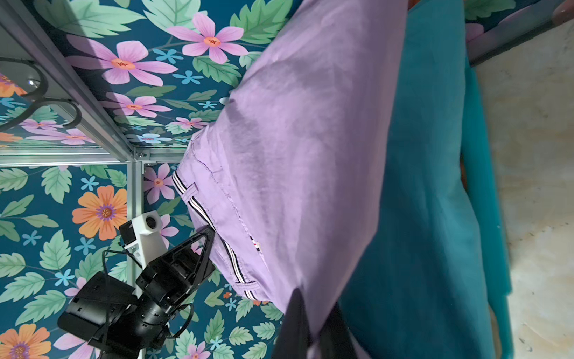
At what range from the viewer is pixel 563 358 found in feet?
0.615

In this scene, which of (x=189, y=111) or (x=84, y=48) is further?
(x=189, y=111)

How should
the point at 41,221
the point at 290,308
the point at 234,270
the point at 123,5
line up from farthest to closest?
the point at 41,221, the point at 234,270, the point at 123,5, the point at 290,308

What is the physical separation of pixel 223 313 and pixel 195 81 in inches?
24.76

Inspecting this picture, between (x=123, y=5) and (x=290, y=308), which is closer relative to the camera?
(x=290, y=308)

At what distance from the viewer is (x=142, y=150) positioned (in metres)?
0.618

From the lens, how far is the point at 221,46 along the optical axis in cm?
24.9

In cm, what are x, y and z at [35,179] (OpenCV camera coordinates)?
(-57.7, -0.2, 58.3)

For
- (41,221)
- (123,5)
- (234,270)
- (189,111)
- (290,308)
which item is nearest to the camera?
(290,308)

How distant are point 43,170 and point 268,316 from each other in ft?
2.240

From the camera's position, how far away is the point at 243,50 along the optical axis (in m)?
0.257

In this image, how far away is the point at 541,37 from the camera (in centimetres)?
18.6

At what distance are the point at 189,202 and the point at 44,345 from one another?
1.816 ft

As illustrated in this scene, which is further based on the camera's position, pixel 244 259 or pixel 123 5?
pixel 244 259

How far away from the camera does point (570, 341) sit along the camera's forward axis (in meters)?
0.183

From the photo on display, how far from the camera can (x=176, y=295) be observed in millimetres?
334

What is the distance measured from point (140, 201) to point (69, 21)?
0.497 metres

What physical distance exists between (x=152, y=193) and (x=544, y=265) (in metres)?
0.744

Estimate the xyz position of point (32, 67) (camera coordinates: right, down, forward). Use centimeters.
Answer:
(-21.0, -8.7, 20.5)

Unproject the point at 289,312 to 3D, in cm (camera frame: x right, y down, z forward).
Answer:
(0.1, 4.1, 7.9)

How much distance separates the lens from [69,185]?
0.602 m

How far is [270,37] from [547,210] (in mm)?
295

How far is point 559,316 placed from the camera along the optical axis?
0.616ft
